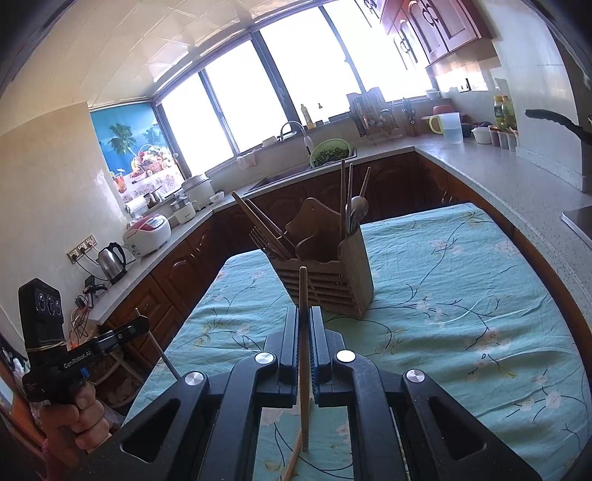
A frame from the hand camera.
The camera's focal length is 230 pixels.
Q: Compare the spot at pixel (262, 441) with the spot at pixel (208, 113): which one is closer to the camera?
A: The spot at pixel (262, 441)
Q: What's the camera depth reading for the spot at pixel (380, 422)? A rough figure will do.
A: Approx. 2in
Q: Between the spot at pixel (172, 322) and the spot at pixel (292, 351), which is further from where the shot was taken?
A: The spot at pixel (172, 322)
